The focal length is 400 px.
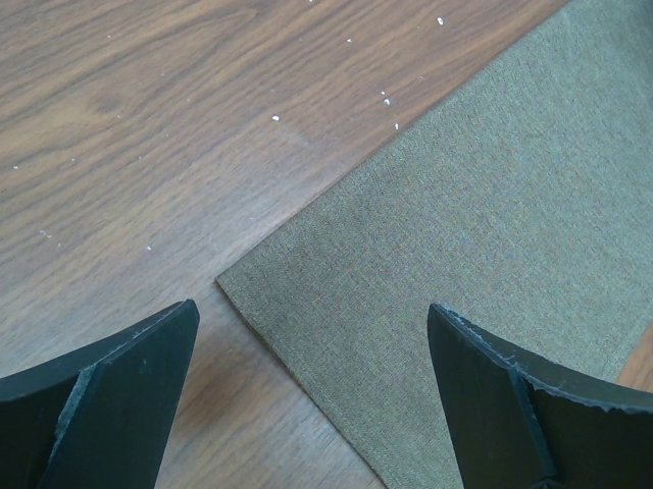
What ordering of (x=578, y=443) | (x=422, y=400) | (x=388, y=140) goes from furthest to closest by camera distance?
(x=388, y=140) > (x=422, y=400) > (x=578, y=443)

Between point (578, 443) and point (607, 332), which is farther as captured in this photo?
point (607, 332)

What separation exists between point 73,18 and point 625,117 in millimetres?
435

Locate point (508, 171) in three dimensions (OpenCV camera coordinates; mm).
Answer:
(133, -58, 301)

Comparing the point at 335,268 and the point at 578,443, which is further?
the point at 335,268

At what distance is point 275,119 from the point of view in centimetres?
25.3

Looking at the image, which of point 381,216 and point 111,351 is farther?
point 381,216

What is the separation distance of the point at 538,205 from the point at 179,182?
0.842 feet

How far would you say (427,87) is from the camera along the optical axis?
29.5 centimetres

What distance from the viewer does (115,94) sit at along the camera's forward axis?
226 mm

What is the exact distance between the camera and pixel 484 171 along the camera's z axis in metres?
0.294

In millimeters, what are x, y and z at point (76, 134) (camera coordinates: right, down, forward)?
(-140, -62, 215)

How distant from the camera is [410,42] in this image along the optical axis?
30.0cm

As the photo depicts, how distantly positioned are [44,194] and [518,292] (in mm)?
298

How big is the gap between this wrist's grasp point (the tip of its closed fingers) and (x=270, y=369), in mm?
87

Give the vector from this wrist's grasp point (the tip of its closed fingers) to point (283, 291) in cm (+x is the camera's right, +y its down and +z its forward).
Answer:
(-2.1, 0.1, 8.2)

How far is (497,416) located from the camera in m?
0.088

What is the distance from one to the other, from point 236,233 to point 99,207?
0.239 feet

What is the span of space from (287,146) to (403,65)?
0.379ft

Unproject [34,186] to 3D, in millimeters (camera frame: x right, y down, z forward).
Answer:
(-155, -32, 203)

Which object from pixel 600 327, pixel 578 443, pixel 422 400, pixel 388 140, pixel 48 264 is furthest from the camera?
pixel 600 327

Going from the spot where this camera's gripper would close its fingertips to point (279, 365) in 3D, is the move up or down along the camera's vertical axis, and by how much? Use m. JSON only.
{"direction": "down", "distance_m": 0.041}

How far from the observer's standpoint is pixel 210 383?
209 mm

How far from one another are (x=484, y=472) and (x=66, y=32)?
0.290 meters

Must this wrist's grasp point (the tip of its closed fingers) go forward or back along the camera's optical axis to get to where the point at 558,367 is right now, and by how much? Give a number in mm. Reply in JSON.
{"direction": "back", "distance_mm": 58}

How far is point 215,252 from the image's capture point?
0.735ft

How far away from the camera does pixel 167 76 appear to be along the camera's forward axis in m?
0.237
